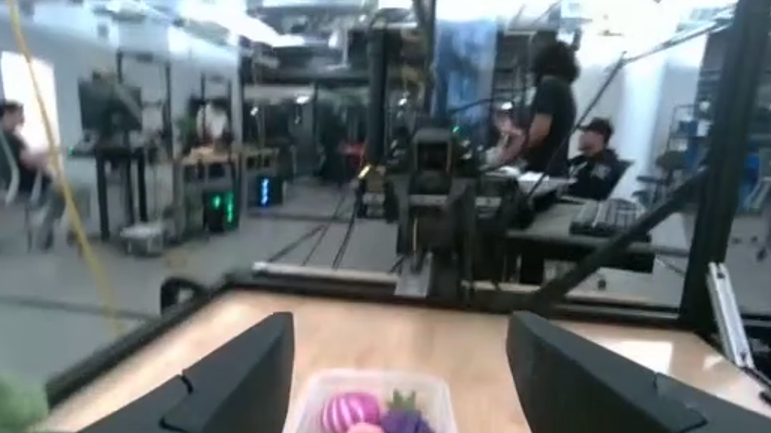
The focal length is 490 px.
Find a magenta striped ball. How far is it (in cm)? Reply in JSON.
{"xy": [351, 408], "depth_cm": 38.8}
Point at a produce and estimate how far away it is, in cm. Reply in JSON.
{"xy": [405, 426], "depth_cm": 36.8}
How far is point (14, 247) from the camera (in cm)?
416.7
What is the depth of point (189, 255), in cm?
406.7
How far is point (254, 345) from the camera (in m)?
0.086
